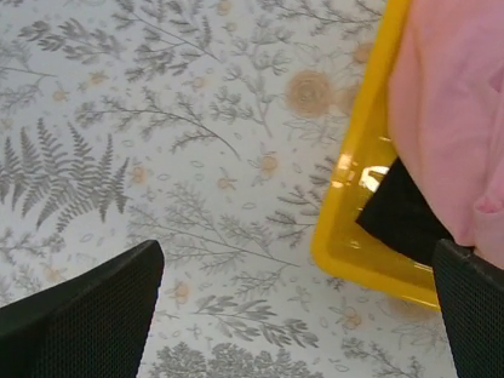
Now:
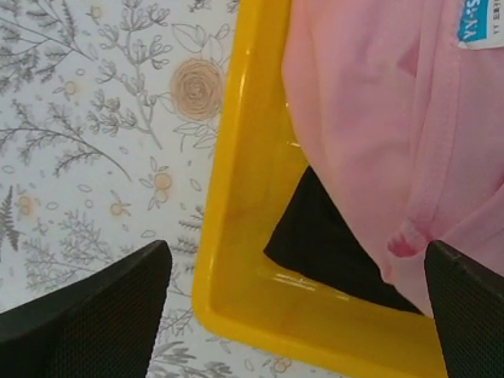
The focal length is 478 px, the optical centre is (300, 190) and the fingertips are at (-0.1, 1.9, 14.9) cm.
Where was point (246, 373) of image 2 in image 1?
[320, 330]
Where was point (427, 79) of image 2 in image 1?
out of view
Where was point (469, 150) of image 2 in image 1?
out of view
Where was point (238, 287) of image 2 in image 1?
[340, 244]
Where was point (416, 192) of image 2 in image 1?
[496, 169]
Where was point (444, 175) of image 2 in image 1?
out of view
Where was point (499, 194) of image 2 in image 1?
out of view
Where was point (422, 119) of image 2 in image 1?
[502, 121]
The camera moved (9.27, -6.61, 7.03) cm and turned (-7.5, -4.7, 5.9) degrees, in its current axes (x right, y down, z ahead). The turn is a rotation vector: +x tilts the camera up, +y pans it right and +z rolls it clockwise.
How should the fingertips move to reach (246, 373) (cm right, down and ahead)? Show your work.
Same point in image 1: (320, 330)
Lens distortion: small
Corrected for the turn = (320, 330) rotated by (7.5, 4.7, -5.9) degrees = (369, 260)
Parallax in x = 369 - 246 = 123 px
Pixels from centre = 369 - 300 = 69 px
Depth = (focal length * move right - pixels from centre * move ahead) / parallax = (478 * 9.27 - 69 * 7.03) / 123 = (4431.06 - 485.07) / 123 = 3945.99 / 123 = 32.1 cm
Right of the camera = (x - centre x) * depth / focal length = (246 - 300) * 32.1 / 478 = -3.6 cm
Down from the camera = (y - centre y) * depth / focal length = (373 - 190) * 32.1 / 478 = 12.3 cm
From the fingertips = (right, down, depth) - fingertips = (-3.6, 12.3, 32.1) - (-0.1, 1.9, 14.9) = (-3.5, 10.4, 17.2) cm
Would the fingertips close on that exact spot? no
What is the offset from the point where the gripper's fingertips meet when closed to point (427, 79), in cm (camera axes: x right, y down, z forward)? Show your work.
Same point in image 1: out of view, so can't triangulate
Depth: about 20.9 cm
Right of the camera = (x - centre x) * depth / focal length = (427 - 300) * 20.9 / 478 = 5.6 cm
Down from the camera = (y - centre y) * depth / focal length = (79 - 190) * 20.9 / 478 = -4.9 cm
From the fingertips = (right, down, depth) - fingertips = (5.6, -4.9, 20.9) - (-0.1, 1.9, 14.9) = (5.7, -6.8, 6.0) cm
Would the fingertips close on that exact spot? no
